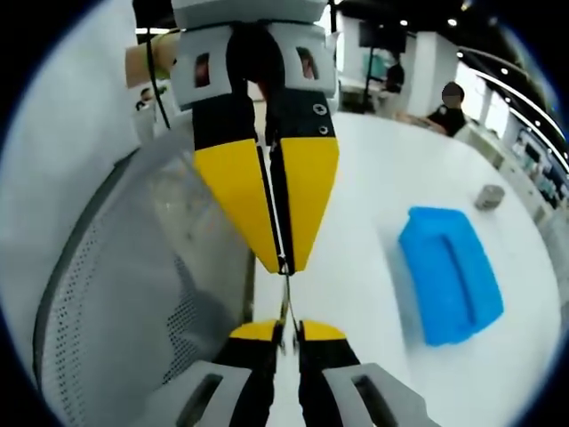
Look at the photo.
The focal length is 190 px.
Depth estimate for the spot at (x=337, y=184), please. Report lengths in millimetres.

~306 mm

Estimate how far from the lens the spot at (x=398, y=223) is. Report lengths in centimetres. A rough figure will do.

~25 cm

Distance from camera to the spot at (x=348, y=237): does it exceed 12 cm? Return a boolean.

true

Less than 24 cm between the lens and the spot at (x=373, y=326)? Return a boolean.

true

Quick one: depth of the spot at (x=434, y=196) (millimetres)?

~293 mm

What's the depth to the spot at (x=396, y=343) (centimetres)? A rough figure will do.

~14 cm

